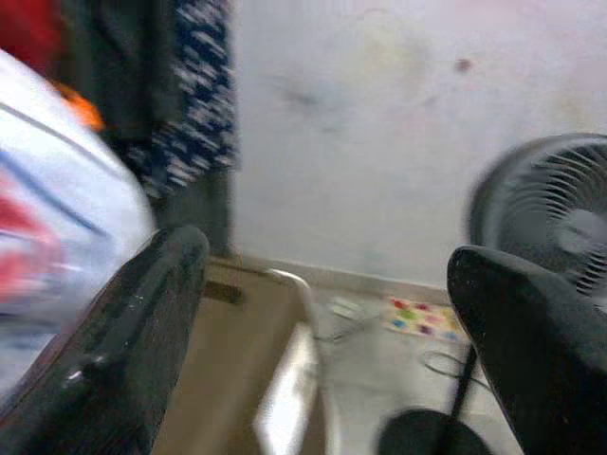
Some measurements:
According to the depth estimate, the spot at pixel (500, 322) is 79 millimeters from the camera.
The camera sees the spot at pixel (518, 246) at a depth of 554 millimeters.
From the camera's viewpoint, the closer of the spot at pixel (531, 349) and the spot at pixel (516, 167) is the spot at pixel (531, 349).
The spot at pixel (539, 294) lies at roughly 69 millimeters from the camera.
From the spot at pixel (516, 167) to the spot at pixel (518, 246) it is 116 millimeters.
